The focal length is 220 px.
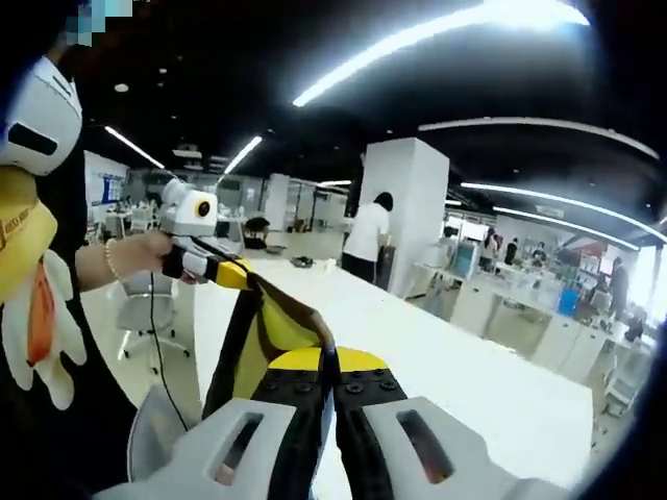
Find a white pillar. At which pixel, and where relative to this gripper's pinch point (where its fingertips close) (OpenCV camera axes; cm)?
(412,208), offset (112.2, -62.3, 270.6)

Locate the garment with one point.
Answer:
(266, 323)

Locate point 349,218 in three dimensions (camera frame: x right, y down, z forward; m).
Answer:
(0.355, -0.560, 3.810)

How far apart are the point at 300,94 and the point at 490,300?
3099 mm

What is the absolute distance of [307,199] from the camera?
543.7 centimetres

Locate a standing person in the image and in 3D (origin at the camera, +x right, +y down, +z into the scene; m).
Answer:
(367, 234), at (0.400, -0.162, 2.290)

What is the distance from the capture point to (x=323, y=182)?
5359 mm

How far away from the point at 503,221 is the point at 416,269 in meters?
4.198

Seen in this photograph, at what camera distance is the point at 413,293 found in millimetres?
3254

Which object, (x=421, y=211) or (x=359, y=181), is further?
(x=359, y=181)

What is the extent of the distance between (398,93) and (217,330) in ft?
8.934

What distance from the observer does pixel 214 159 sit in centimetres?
514.0

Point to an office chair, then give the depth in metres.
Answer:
(146, 313), 1.202 metres

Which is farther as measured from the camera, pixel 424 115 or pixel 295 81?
pixel 424 115

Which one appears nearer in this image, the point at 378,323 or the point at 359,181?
the point at 378,323

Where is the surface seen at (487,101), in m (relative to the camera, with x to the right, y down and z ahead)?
(1.675, -1.580, 1.470)

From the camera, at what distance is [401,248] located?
2.879 m

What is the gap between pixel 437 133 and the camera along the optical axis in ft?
8.792

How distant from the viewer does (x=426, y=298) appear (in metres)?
3.412

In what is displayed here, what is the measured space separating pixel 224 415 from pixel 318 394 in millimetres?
34

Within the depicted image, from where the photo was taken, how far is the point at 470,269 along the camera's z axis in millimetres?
2019

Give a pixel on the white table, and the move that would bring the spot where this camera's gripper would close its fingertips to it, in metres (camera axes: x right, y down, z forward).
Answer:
(469, 354), offset (0.595, 0.396, 0.606)
